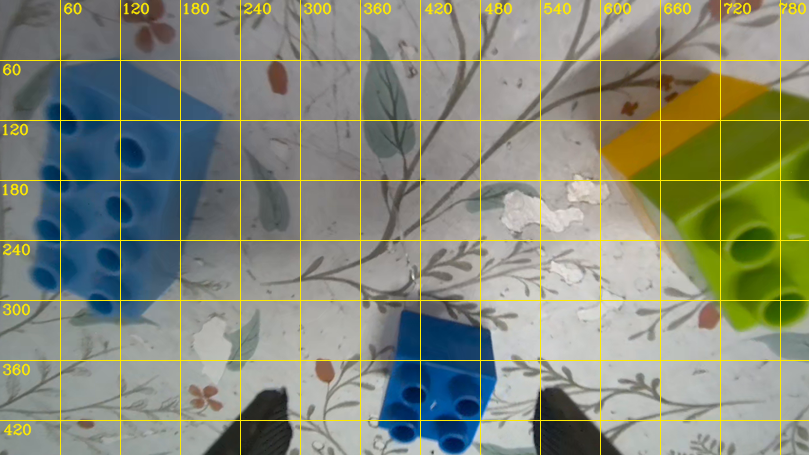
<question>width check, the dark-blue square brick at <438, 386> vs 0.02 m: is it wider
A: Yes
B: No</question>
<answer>A</answer>
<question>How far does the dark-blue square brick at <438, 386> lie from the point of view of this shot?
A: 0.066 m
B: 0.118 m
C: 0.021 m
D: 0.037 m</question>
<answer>B</answer>
